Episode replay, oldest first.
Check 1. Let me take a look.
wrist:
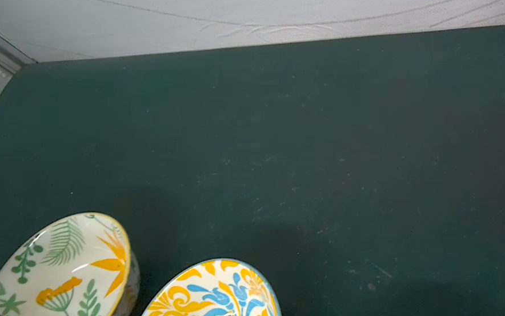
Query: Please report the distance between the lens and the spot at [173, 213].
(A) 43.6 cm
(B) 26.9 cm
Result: (A)
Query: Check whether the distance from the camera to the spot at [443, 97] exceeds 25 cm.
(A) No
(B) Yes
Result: (B)
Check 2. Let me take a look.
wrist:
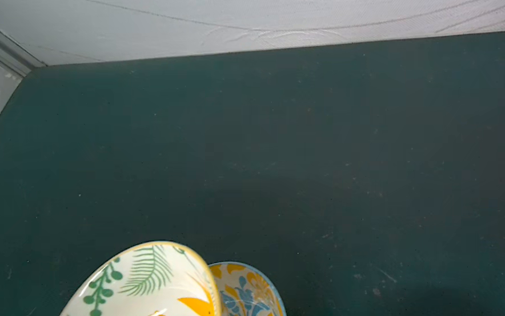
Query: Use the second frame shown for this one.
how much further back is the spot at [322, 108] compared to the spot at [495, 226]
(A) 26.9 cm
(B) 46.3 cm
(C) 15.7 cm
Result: (C)
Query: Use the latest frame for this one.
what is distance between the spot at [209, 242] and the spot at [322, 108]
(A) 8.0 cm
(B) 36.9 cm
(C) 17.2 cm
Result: (C)
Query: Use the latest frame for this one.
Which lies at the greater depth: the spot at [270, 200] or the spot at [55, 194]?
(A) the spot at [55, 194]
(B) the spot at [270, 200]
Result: (A)
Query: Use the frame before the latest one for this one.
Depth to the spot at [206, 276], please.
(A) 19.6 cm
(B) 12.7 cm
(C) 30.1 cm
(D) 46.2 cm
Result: (C)
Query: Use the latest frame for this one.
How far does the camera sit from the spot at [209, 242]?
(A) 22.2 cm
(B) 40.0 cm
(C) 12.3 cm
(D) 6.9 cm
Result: (B)
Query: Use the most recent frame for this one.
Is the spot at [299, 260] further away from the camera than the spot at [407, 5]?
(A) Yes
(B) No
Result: (B)
